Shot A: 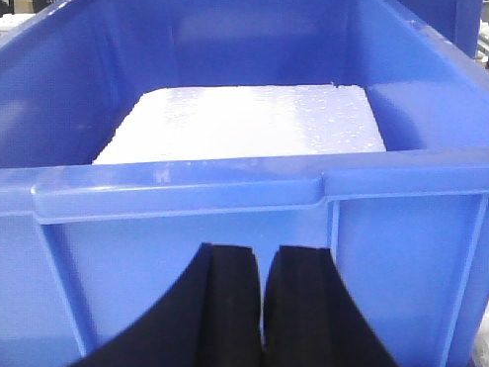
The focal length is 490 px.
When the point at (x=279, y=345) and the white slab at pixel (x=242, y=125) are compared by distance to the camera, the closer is the point at (x=279, y=345).
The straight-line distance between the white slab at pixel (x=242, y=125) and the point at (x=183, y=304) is 0.378 m.
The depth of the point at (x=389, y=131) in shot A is 0.450 m.
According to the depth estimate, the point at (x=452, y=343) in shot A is 0.287 m from the camera.
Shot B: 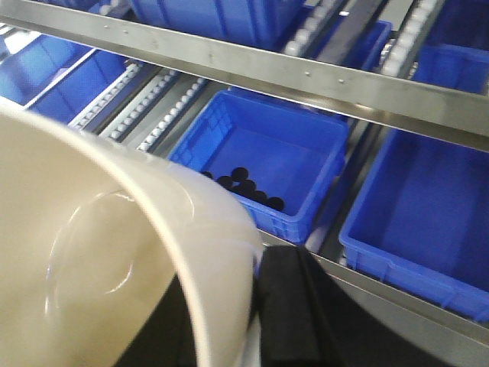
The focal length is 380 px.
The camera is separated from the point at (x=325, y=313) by 0.077 m.
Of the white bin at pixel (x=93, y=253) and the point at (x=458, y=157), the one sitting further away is the point at (x=458, y=157).
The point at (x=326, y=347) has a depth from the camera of 0.072 m.
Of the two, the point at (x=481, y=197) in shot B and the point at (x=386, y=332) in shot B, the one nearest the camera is the point at (x=386, y=332) in shot B.
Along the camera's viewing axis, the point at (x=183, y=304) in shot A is 0.089 m out.
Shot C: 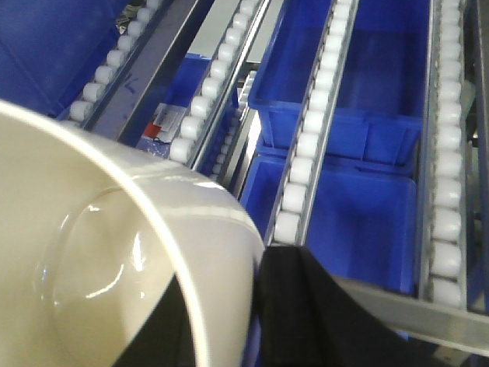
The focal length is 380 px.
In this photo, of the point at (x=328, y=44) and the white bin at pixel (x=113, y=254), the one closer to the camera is the white bin at pixel (x=113, y=254).
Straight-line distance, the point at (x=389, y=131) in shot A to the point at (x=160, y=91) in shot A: 0.264 m.
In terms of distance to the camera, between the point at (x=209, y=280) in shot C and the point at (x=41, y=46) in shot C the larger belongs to the point at (x=41, y=46) in shot C.
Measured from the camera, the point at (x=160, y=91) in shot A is 0.564 m away.
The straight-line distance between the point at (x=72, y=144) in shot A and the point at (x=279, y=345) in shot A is 0.458 m.
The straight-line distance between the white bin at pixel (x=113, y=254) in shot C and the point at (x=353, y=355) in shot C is 0.122 m.
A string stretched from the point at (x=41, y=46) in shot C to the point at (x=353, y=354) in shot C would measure 0.511 m.
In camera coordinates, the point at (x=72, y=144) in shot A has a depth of 0.497 m.
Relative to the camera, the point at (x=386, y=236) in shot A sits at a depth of 0.242 m.
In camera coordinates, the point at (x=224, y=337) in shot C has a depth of 0.081 m.
